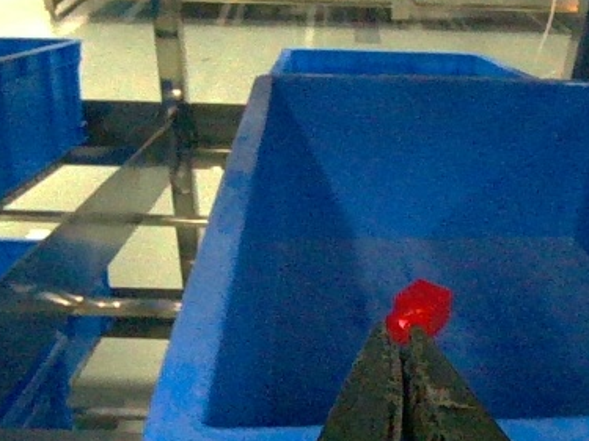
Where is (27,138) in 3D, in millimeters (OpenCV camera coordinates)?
(-360, -111, 864)

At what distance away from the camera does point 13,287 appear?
0.502m

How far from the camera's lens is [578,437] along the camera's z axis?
17.2 centimetres

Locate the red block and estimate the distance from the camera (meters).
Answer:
(420, 306), 0.500 meters

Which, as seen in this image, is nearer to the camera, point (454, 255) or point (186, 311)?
point (186, 311)

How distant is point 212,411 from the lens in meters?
0.196

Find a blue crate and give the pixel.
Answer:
(297,440)

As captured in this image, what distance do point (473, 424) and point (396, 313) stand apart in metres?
0.433

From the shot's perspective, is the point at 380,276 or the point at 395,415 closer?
the point at 395,415

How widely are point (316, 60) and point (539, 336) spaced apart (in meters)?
0.629

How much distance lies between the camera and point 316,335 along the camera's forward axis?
1.670ft

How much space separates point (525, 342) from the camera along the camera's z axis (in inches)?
19.59

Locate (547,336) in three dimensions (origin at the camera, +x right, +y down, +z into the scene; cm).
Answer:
(20.8, 9.6, 50.6)

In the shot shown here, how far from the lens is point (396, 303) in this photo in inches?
20.06

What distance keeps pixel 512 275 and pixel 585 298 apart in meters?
0.068

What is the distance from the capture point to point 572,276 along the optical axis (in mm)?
585

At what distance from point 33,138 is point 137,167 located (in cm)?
16.2

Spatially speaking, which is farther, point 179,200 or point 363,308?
point 179,200

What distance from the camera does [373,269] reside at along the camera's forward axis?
0.599 meters
